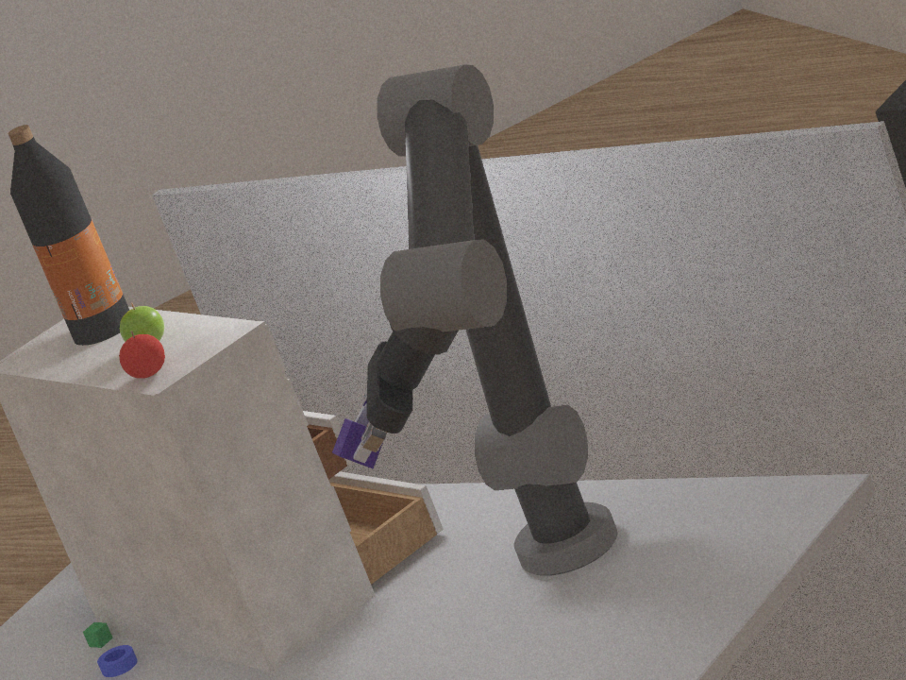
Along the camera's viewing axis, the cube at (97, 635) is 4.97 m out.
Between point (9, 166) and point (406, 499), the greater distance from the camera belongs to point (9, 166).
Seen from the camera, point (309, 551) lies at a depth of 4.75 m.
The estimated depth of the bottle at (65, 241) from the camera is 4.76 m.
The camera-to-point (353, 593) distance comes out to 4.80 m.
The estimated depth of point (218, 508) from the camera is 4.64 m.
